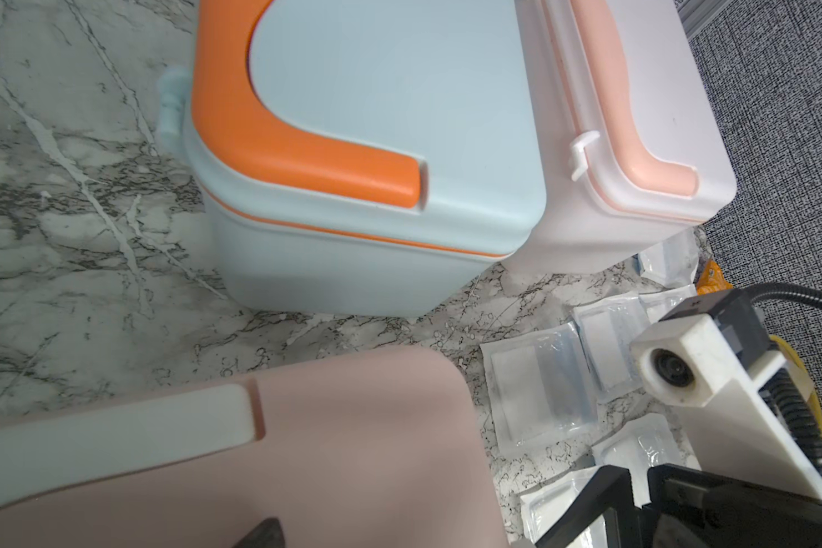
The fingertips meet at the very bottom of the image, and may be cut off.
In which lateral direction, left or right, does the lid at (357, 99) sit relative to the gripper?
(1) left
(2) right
1
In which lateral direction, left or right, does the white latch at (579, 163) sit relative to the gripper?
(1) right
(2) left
1
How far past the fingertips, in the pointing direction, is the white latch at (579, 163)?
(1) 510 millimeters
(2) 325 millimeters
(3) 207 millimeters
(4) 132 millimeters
3
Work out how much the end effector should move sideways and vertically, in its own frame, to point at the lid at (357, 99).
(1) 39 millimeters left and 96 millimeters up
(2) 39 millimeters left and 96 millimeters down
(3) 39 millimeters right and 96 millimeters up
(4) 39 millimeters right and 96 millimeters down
1
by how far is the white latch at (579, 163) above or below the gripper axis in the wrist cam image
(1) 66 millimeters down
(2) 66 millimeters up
2
